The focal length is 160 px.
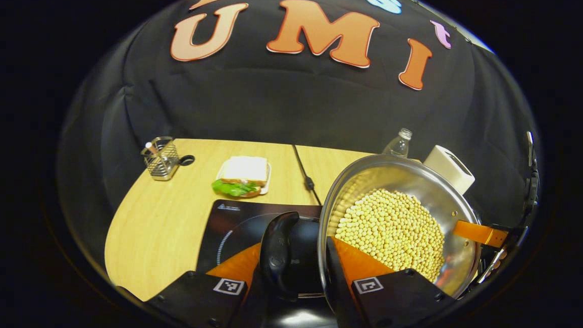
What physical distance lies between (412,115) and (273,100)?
560mm

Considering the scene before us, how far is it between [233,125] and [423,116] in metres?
0.79

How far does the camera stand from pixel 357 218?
0.20 metres

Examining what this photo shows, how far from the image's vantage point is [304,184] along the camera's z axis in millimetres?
470

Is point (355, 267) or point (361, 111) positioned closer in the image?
point (355, 267)

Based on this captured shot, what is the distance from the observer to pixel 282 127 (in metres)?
0.57

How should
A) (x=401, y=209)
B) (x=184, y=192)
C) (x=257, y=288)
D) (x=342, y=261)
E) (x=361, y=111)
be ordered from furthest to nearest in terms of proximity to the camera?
(x=361, y=111) → (x=184, y=192) → (x=401, y=209) → (x=342, y=261) → (x=257, y=288)

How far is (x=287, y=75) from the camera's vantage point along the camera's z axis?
43.5 centimetres

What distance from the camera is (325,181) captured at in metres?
0.49

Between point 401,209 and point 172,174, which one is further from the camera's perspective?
point 172,174

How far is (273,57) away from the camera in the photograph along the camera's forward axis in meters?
0.39

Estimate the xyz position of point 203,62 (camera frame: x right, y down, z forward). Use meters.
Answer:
(-0.299, -0.391, 0.376)

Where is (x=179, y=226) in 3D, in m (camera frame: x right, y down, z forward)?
(-0.259, 0.159, 0.279)

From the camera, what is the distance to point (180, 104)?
475 millimetres

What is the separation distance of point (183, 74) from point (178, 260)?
634mm

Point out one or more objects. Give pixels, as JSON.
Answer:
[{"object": "black cable", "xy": [310, 185]}, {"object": "induction cooktop", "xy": [231, 226]}, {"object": "sandwich plate", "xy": [242, 178]}, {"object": "wire holder", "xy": [161, 158]}]

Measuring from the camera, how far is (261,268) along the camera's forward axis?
93mm

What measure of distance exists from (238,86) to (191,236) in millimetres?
502
